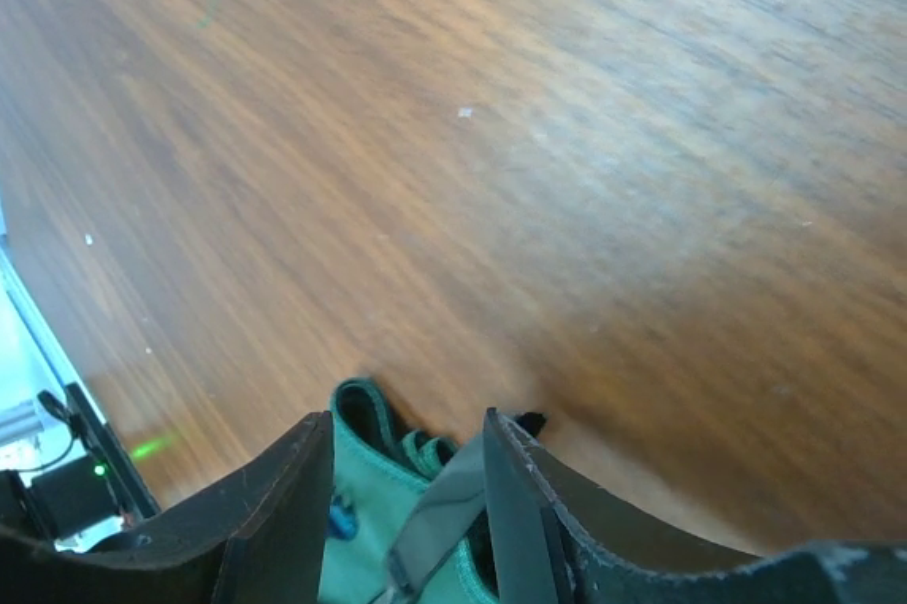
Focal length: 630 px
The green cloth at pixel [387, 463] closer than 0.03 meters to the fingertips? no
